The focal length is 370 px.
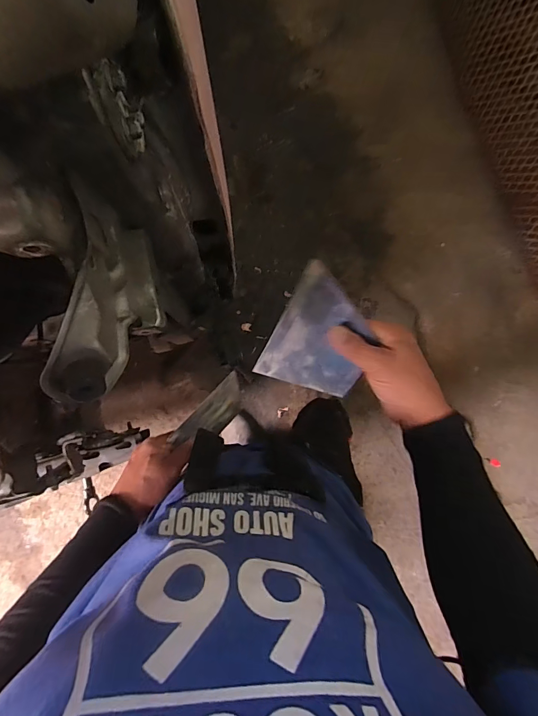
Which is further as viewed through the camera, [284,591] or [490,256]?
[490,256]

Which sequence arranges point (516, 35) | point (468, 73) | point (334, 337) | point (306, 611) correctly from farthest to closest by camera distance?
point (468, 73) → point (516, 35) → point (334, 337) → point (306, 611)

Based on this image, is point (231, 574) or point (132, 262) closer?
point (231, 574)

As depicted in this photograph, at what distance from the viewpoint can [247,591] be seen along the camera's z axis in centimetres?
21.6

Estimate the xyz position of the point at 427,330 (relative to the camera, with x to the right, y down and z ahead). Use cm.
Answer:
(58.5, -10.1, 137.8)

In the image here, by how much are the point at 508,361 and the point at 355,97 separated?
1150 millimetres

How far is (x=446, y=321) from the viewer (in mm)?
1356

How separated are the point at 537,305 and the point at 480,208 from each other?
412 millimetres

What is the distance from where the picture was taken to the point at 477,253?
4.456 ft

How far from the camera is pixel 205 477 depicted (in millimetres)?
355

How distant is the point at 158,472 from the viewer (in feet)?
1.426

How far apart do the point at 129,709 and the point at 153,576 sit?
73 mm

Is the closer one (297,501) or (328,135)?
(297,501)

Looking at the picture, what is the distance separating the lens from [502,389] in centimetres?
132.7

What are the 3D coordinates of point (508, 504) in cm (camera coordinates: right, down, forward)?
(85.1, 52.0, 132.3)

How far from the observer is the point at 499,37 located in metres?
1.276

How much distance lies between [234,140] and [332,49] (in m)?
0.558

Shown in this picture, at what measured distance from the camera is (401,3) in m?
1.350

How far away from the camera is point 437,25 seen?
136.5 centimetres

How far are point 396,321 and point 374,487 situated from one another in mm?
587

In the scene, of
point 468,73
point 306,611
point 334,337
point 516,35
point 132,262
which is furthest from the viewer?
point 468,73

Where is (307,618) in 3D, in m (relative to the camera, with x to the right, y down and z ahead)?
(0.021, 0.144, 0.205)

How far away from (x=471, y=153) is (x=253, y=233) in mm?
870
